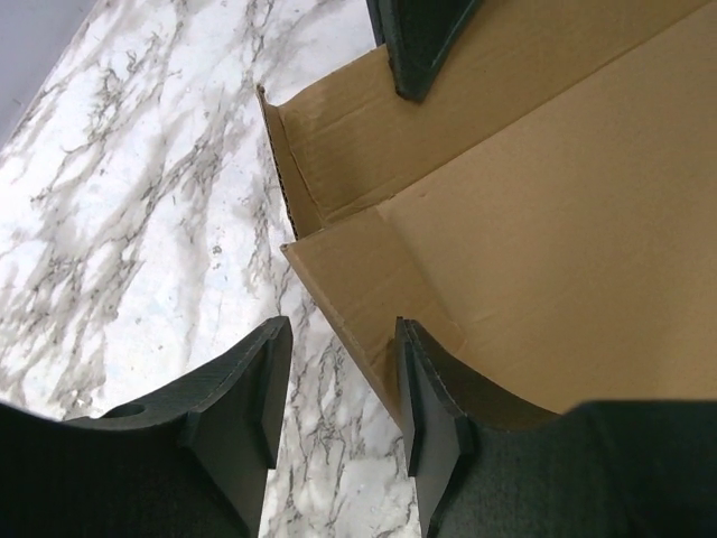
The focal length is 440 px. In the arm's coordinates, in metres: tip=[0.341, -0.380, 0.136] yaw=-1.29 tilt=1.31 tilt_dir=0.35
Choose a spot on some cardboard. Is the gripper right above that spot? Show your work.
Cardboard: pixel (527, 212)
Spot straight below the gripper: (342, 330)
Error right in the picture: about 0.071 m
Error up in the picture: about 0.060 m
Picture right, in the arm's axes = (cos(yaw), sin(yaw)) = (cos(-1.29), sin(-1.29)) = (0.277, -0.961)
Picture up, in the arm's axes = (-sin(yaw), cos(yaw)) = (0.961, 0.277)
Move = error right * picture right + error up * picture up = 0.071 * (0.277, -0.961) + 0.060 * (0.961, 0.277) = (0.077, -0.052) m
Goal = tip + move = (0.341, -0.380) + (0.077, -0.052) = (0.418, -0.432) m
Distance to move = sqrt(0.077^2 + (-0.052)^2) = 0.093 m
Lined up (within 0.02 m)? 0.093 >= 0.02, so no
